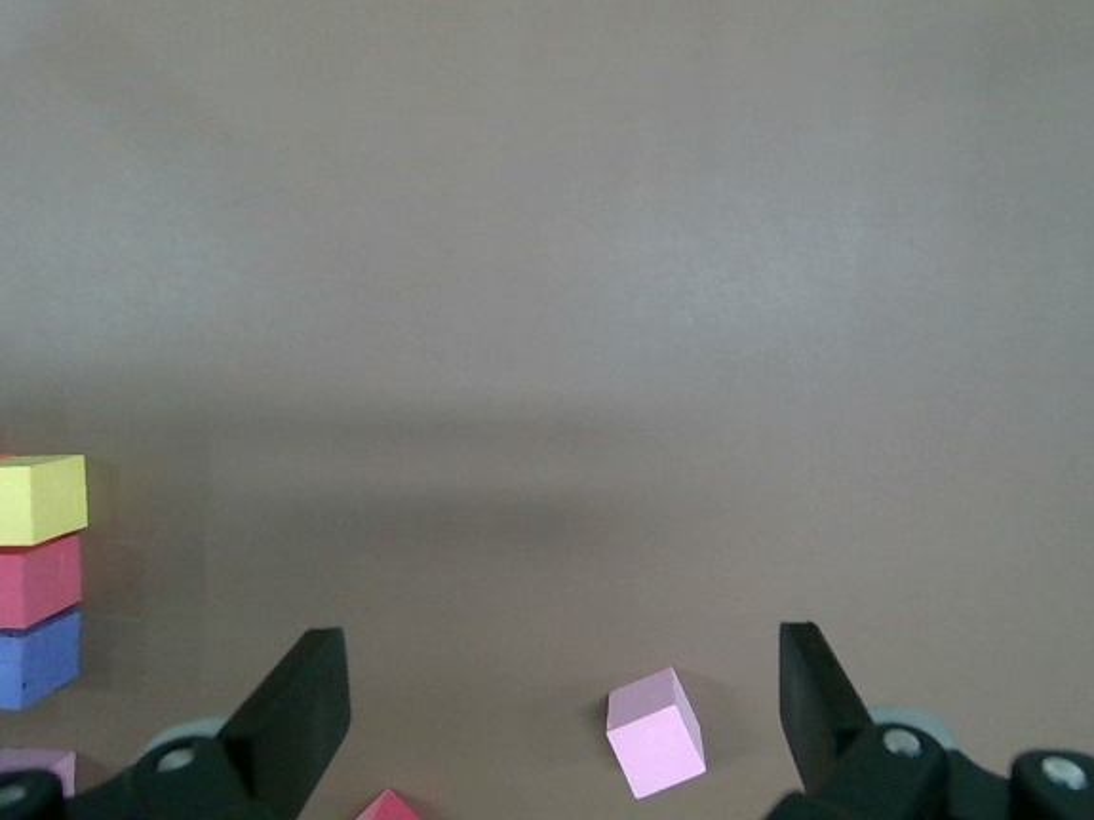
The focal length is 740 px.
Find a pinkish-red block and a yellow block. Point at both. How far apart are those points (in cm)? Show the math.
Pinkish-red block: at (40, 577), depth ≈ 59.5 cm
Yellow block: at (44, 501), depth ≈ 59.2 cm
Gap in the image plane ≈ 6.3 cm
Depth gap = 59.5 − 59.2 = 0.3 cm
Straight-line distance = √(gap in the image plane² + depth gap²) = √(6.3² + 0.3²) = 6.3 cm
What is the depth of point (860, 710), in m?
0.114
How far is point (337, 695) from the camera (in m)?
0.146
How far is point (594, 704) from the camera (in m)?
0.637
